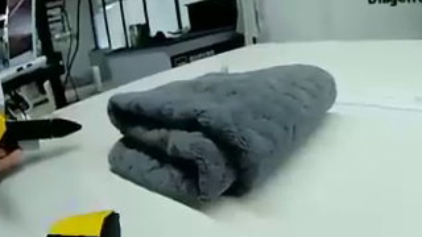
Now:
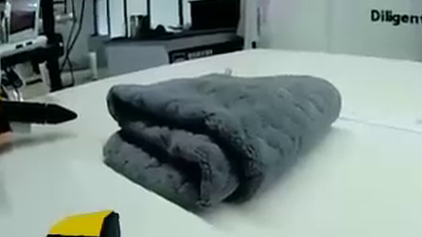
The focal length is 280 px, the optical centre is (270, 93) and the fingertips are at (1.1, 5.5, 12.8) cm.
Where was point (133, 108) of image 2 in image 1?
[131, 114]
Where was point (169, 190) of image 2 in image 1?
[172, 189]
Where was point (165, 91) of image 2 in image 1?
[161, 95]
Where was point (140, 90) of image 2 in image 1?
[137, 96]
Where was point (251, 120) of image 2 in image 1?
[242, 113]
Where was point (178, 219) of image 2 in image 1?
[181, 216]
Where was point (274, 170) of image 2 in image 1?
[270, 160]
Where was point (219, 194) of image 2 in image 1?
[217, 188]
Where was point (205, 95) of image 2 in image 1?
[200, 94]
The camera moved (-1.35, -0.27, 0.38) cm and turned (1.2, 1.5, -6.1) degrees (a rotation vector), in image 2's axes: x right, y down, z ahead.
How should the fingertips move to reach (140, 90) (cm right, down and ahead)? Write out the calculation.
In image 1: (137, 96)
Lens distortion: too large to triangulate
Depth ≈ 23.9 cm
Right of the camera ≈ -12.0 cm
Down from the camera ≈ -0.3 cm
From the fingertips = (right, down, depth) - fingertips = (-12.0, -0.3, 23.9) - (1.1, 5.5, 12.8) = (-13.1, -5.8, 11.1) cm
Would closing now pinch that exact spot? no
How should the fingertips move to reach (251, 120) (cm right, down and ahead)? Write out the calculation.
In image 1: (242, 113)
Lens distortion: small
With the camera's turn undone = (242, 113) rotated by (-1.2, -1.5, 6.1) degrees = (232, 115)
Disparity in x = 232 - 251 = -19 px
Pixels from centre = 232 - 270 = -38 px
Depth = (focal length · move right - pixels from centre · move ahead) / disparity = (280 · (-1.35) - (-38) · 0.38) / (-19) = (-378 - (-14.44)) / (-19) = -363.56 / (-19) = 19.1 cm
Right of the camera = (x - centre x) · depth / focal length = (251 - 270) · 19.1 / 280 = -1.3 cm
Down from the camera = (y - centre y) · depth / focal length = (120 - 93) · 19.1 / 280 = 1.8 cm
From the fingertips = (right, down, depth) - fingertips = (-1.3, 1.8, 19.1) - (1.1, 5.5, 12.8) = (-2.4, -3.7, 6.3) cm
Would closing now pinch that exact spot? no
